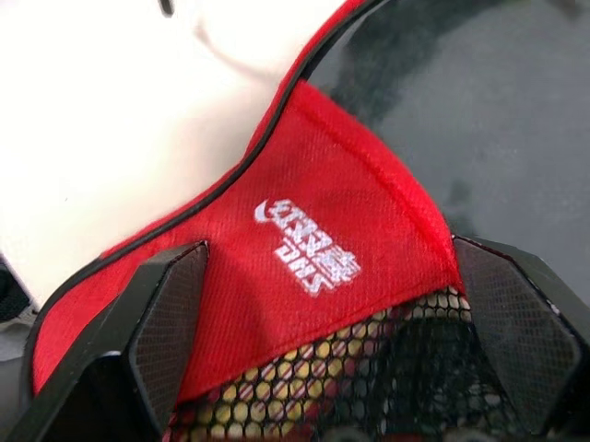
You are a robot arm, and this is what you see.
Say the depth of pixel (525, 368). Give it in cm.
7.0
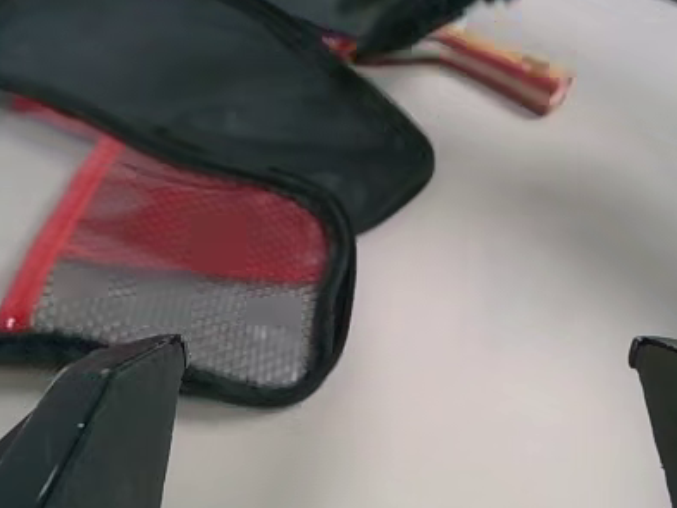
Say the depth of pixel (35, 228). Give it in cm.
27.6
